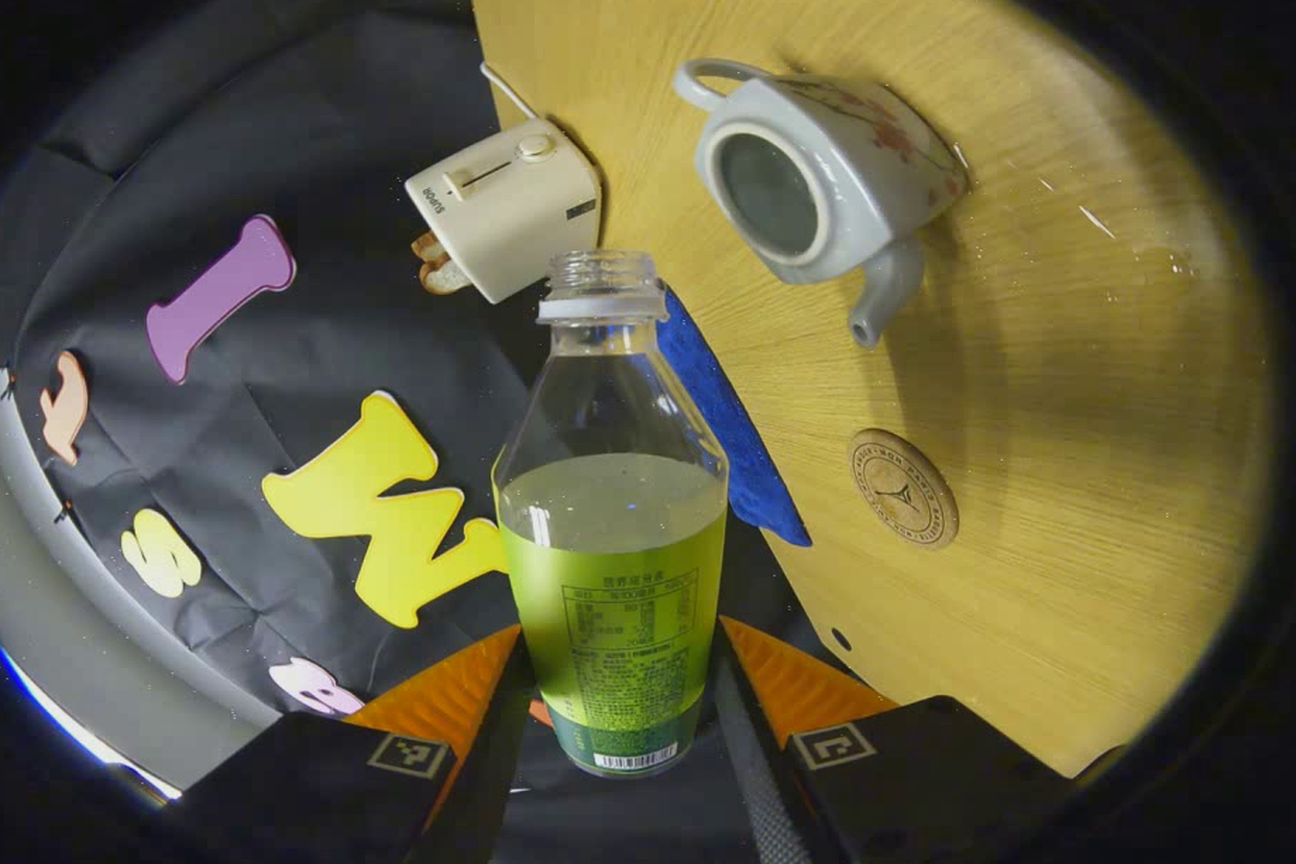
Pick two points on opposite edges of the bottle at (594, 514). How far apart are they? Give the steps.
Physical span ~ 5.1 cm
Edges: (498, 514), (725, 514)
Span in the image = 725 - 498 = 227 px
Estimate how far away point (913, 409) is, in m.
0.211
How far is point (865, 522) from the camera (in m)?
0.330
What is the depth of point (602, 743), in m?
0.106
